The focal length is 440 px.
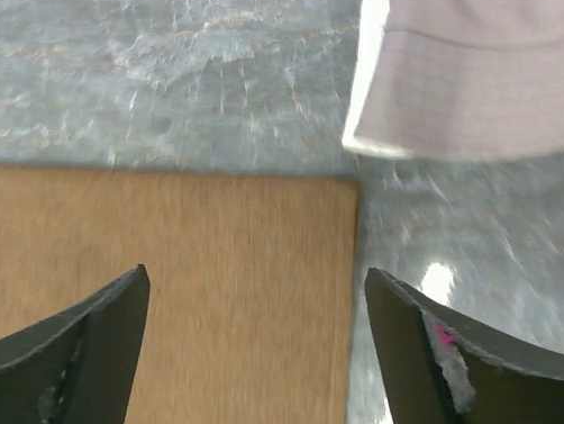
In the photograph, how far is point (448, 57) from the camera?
21.7 cm

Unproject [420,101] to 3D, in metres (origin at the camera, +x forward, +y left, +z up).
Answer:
(0.219, -0.068, 0.054)

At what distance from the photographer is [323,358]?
0.267 m

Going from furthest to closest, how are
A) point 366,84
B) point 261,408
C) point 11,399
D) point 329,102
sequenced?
point 261,408, point 329,102, point 366,84, point 11,399

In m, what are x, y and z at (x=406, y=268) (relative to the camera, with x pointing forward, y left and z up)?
(0.253, -0.070, -0.032)

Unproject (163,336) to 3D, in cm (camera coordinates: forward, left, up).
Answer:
(29.0, 8.0, -8.4)

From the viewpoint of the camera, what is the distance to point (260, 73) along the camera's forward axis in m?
0.264

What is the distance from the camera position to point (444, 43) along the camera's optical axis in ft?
0.710

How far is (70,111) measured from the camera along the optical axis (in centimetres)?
29.5

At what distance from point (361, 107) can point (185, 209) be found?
12.6 centimetres

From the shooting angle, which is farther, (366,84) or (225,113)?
(225,113)

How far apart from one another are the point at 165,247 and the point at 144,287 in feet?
0.479

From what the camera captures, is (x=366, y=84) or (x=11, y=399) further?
(x=366, y=84)

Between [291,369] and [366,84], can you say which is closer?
[366,84]

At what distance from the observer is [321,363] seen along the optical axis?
26.7cm

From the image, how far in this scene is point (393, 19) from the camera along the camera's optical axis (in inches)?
8.59

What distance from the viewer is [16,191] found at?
310 millimetres

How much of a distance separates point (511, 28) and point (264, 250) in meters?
0.172

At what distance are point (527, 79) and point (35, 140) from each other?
12.05 inches

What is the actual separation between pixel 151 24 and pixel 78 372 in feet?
0.806

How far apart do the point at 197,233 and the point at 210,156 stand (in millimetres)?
49

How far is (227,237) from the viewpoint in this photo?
275mm

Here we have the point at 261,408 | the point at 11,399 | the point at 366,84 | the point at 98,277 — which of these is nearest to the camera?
the point at 11,399
